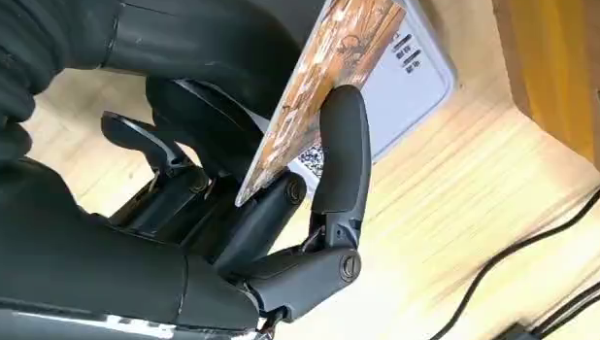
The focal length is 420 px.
Need depth of the sensor @ (396, 64) from the camera.
(1) 0.158 meters (2) 0.320 meters
Answer:
1
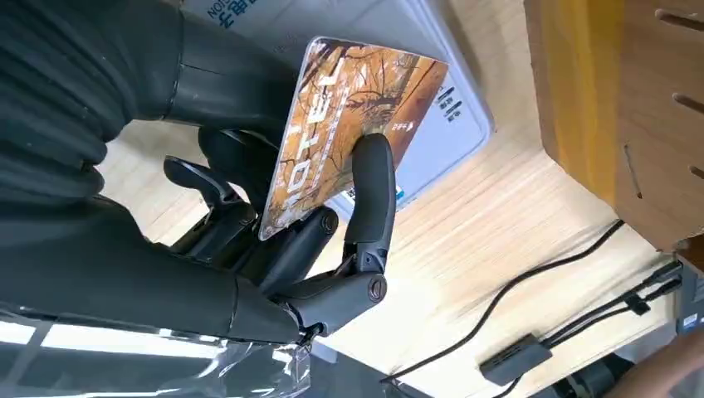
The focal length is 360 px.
Need depth of the sensor @ (432, 109) from the camera.
(1) 0.324 meters (2) 0.704 meters (3) 1.532 meters (4) 0.149 meters
Answer:
4
